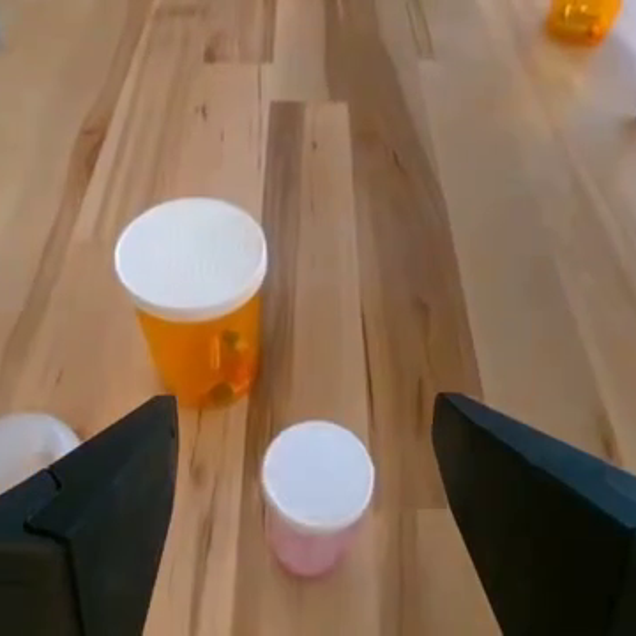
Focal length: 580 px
- If the two objects switched spots, which would shift left in the camera's view, the wide orange bottle at (189, 299) or the small pink bottle at (317, 493)?
= the small pink bottle
- Wiping the photo from its right edge toward its left edge, which gets reached sooner, the wide orange bottle at (189, 299) or the small pink bottle at (317, 493)?
= the small pink bottle
